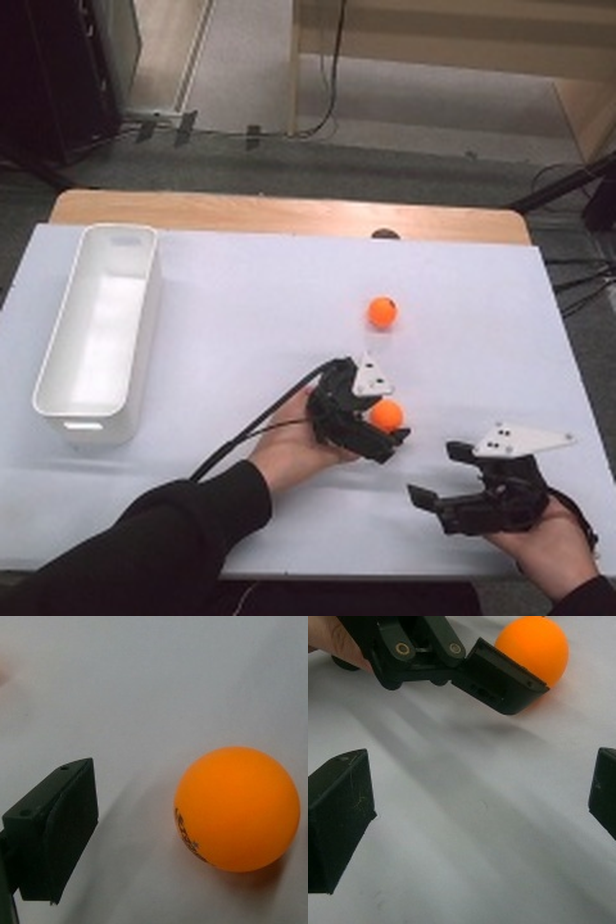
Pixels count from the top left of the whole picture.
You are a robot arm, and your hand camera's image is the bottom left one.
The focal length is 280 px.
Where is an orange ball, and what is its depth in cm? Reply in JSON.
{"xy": [236, 809], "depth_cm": 7.5}
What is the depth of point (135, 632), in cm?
17.6
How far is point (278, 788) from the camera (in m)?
0.078
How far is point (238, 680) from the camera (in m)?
0.154
